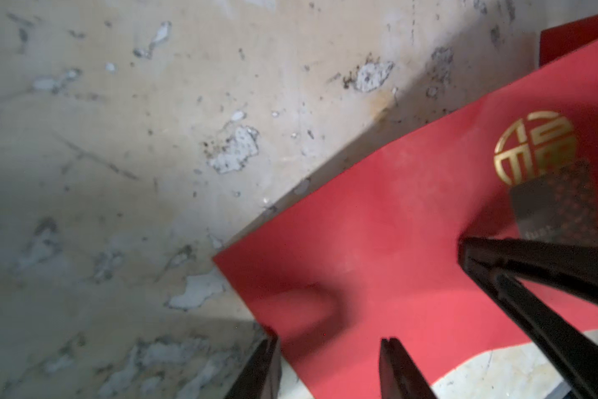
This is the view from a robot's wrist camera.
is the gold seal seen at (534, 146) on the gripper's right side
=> Yes.
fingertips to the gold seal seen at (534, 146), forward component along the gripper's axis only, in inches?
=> 1.6 inches.
